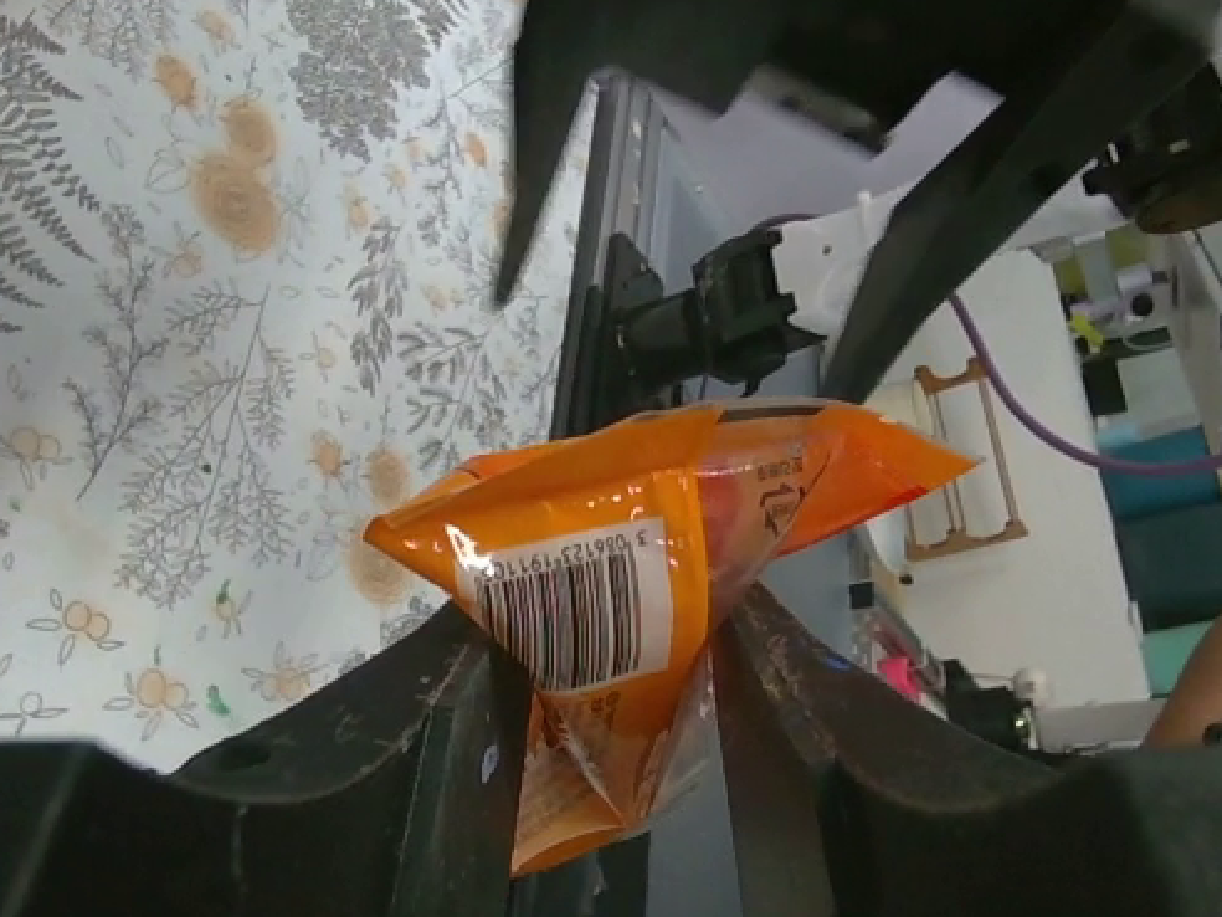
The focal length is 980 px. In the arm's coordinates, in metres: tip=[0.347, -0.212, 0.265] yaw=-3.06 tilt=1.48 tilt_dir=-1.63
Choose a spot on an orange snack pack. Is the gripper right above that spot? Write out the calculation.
Orange snack pack: pixel (602, 552)
Going straight down, the gripper lands at: (619, 581)
Offset right in the image ~ -0.027 m
Offset up in the image ~ -0.010 m, after correcting for the viewing angle (in raw pixels, the point is above the landing spot)
Image right, in the arm's axes = (cos(yaw), sin(yaw)) = (cos(-3.06), sin(-3.06)) = (-0.997, -0.082)
Image up, in the arm's axes = (-sin(yaw), cos(yaw)) = (0.082, -0.997)
Move = offset right * image right + offset up * image up = -0.027 * (-0.997, -0.082) + (-0.010) * (0.082, -0.997) = (0.026, 0.012) m
Target = tip + move = (0.347, -0.212) + (0.026, 0.012) = (0.373, -0.200) m
Distance to move = sqrt(0.026**2 + 0.012**2) = 0.029 m
Lined up (within 0.02 m)? 0.029 >= 0.02, so no
